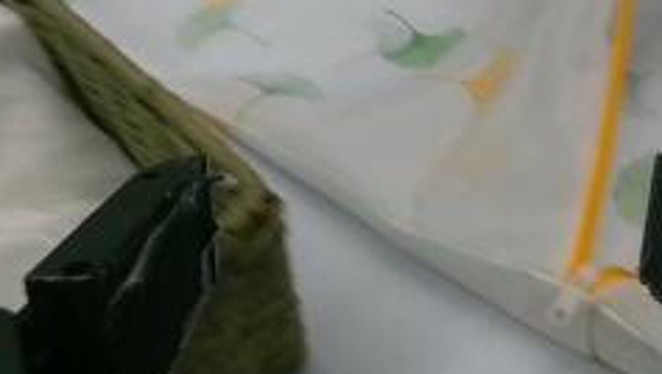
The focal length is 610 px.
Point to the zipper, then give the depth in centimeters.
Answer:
(607, 107), 33.4 centimeters

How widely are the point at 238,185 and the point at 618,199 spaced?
0.216 metres

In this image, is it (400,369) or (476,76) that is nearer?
(400,369)

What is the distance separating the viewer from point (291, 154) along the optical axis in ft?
1.056

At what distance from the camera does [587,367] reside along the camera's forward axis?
0.816 ft

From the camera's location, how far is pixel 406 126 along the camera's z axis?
0.332 m

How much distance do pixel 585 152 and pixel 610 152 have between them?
0.014 m

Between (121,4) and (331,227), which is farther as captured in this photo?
(121,4)

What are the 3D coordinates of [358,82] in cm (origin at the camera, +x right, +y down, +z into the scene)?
(1.7, -6.2, 35.5)

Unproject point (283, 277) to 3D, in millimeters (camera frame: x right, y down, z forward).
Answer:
(-14, 28, 191)

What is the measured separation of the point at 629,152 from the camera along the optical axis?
1.031ft

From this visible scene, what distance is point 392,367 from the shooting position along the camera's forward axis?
253 mm

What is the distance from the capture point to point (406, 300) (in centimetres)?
27.1

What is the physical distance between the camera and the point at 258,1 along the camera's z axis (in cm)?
40.3

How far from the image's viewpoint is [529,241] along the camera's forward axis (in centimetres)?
28.5

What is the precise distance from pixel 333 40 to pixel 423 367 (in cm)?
21.1

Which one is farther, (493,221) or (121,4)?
(121,4)

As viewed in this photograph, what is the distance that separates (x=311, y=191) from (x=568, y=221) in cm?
12.8

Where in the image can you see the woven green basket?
(141,113)
